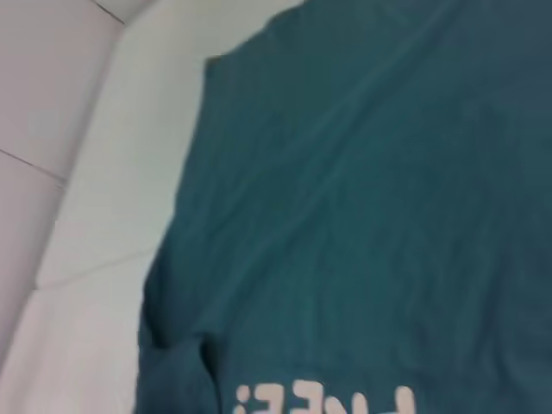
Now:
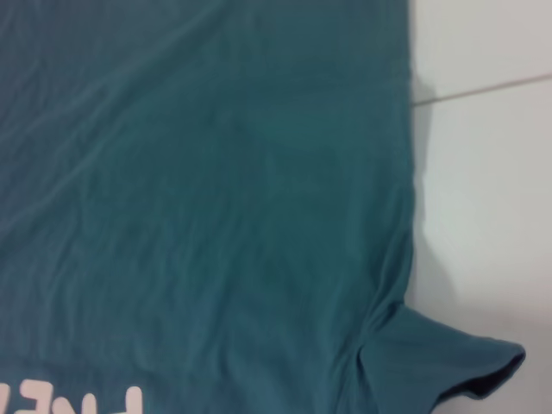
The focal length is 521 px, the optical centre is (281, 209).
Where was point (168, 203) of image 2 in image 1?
[412, 206]
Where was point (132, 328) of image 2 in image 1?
[392, 329]
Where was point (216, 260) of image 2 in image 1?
[472, 256]
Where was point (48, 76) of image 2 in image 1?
[286, 113]
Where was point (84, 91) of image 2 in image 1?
[319, 119]
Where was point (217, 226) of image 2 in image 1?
[469, 222]
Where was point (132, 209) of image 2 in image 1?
[376, 216]
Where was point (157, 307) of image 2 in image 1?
[415, 308]
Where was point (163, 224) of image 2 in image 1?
[409, 227]
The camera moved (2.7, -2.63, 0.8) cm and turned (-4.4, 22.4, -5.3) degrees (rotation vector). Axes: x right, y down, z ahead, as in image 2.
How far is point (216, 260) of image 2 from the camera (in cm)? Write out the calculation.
Match in image 1: (472, 256)
Lens distortion: small
With the camera's turn undone = (472, 256) rotated by (4.4, -22.4, 5.3) degrees = (257, 221)
Parallax in x = 257 − 216 = 41 px
Pixels from centre = 257 − 281 = -24 px
Depth = (focal length × move right − pixels from centre × move ahead) / parallax = (521 × 2.7 − (-24) × 0.8) / 41 = (1406.7 − (-19.2)) / 41 = 1425.9 / 41 = 34.8 cm
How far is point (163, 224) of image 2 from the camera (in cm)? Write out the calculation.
Match in image 1: (409, 227)
Lens distortion: small
With the camera's turn undone = (409, 227) rotated by (4.4, -22.4, 5.3) degrees = (202, 189)
Parallax in x = 202 − 163 = 39 px
Pixels from centre = 202 − 281 = -79 px
Depth = (focal length × move right − pixels from centre × move ahead) / parallax = (521 × 2.7 − (-79) × 0.8) / 39 = (1406.7 − (-63.2)) / 39 = 1469.9 / 39 = 37.7 cm
